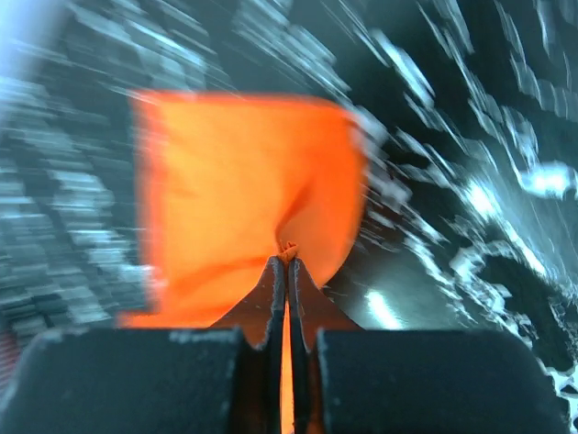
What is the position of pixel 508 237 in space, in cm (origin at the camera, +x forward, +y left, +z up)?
(26.8, -16.6, -1.5)

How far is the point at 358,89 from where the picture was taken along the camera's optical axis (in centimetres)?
29.8

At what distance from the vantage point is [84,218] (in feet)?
1.565

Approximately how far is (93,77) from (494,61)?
42.2 centimetres

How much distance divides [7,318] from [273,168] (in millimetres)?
579

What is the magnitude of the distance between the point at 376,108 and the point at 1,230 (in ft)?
2.001

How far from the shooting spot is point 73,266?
506 mm

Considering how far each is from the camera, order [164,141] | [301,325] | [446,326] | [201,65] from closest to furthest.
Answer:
[301,325]
[446,326]
[201,65]
[164,141]

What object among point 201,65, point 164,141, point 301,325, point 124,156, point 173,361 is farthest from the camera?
point 124,156

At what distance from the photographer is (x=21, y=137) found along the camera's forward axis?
507mm

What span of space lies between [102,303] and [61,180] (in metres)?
0.176

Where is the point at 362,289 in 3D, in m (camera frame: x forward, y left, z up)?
(0.325, -0.067, -0.066)

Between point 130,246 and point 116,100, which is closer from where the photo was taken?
point 116,100

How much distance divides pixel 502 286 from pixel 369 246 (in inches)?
4.22

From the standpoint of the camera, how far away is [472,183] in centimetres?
27.3

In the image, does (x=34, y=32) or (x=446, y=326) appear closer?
(x=446, y=326)

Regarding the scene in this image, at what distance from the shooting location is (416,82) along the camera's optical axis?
0.912 feet

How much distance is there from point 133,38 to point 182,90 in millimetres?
87

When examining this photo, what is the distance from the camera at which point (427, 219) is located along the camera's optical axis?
0.954 feet

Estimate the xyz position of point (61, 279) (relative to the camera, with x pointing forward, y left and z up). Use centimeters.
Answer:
(52.4, 33.5, -9.2)

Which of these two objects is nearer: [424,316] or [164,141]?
[424,316]

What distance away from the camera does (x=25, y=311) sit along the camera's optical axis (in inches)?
22.85

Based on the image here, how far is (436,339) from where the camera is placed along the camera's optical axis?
0.033m
